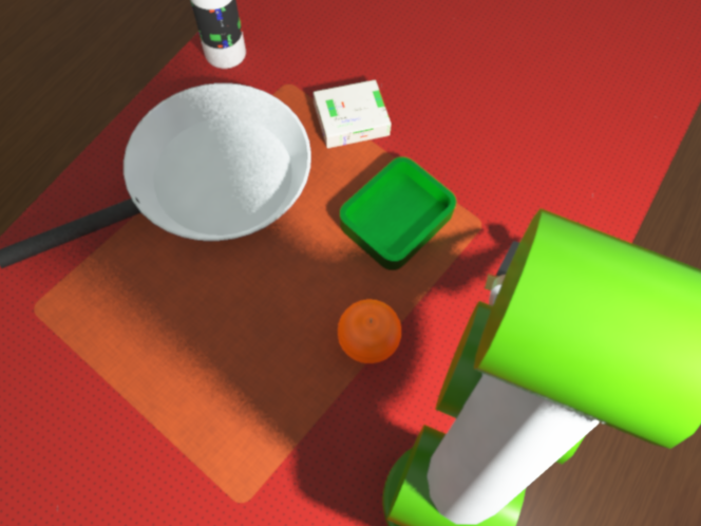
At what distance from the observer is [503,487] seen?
471mm

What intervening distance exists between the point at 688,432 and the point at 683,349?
0.139 feet

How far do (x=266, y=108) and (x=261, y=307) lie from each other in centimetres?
28.5

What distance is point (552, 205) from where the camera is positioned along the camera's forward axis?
88.4 centimetres

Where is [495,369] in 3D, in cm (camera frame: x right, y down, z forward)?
(7.4, 5.4, 32.7)

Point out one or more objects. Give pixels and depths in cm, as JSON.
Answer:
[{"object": "pan", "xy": [201, 169], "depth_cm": 89.2}, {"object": "tray", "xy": [397, 212], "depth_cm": 87.1}, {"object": "box", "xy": [352, 113], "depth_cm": 90.5}]

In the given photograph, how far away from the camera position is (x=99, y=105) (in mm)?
1730

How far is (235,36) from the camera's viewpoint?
925 millimetres

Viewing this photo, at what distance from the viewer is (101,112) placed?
1721 millimetres

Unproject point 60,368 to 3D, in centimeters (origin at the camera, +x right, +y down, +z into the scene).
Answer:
(-34.4, 12.5, 78.3)

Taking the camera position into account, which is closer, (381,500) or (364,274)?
(381,500)

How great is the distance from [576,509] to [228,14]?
1.161m

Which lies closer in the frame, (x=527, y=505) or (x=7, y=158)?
(x=527, y=505)

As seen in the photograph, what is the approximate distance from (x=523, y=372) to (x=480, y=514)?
270mm

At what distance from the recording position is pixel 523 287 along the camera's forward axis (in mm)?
304

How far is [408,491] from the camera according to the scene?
22.58 inches

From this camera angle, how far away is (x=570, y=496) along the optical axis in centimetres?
135.0
